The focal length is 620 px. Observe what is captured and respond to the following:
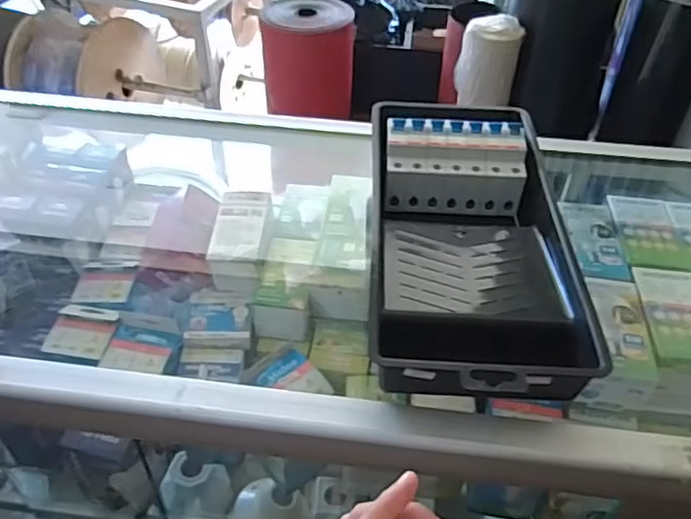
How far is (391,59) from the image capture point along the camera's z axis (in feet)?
5.751

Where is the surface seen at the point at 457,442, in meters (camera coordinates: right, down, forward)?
(0.082, 0.134, 0.454)

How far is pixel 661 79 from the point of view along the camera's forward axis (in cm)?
137.4

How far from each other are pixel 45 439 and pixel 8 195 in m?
0.276

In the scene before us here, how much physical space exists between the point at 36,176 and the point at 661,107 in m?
1.297

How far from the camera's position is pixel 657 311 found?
1.918ft

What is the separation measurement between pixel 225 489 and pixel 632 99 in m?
1.218

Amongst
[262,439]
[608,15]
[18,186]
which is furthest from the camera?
[608,15]

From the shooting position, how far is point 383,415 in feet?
1.503

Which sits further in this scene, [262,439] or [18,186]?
[18,186]

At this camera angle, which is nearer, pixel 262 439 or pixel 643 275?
pixel 262 439

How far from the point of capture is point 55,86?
1648mm

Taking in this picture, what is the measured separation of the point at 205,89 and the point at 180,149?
230 millimetres

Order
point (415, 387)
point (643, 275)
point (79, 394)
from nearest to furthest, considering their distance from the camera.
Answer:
point (415, 387), point (79, 394), point (643, 275)

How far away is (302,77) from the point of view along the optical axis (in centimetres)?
158.2

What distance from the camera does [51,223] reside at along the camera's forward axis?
2.192 ft

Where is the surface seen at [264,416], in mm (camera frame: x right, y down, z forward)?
(-58, 113, 447)

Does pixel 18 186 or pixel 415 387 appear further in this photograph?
pixel 18 186

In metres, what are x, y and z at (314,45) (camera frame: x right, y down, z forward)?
(-0.078, -0.530, 1.533)

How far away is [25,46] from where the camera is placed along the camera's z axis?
1636 mm

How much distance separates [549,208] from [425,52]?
4.539 feet

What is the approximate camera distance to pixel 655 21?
1.316 metres

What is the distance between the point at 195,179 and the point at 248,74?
4.377ft
